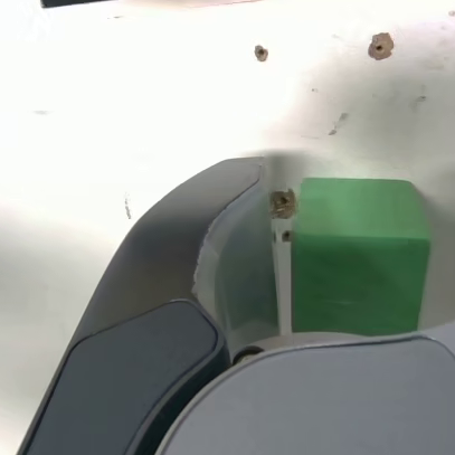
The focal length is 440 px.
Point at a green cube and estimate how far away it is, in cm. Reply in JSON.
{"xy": [357, 257], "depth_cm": 12.6}
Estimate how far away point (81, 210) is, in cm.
18.1
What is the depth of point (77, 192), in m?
0.178
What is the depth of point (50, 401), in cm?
6.3
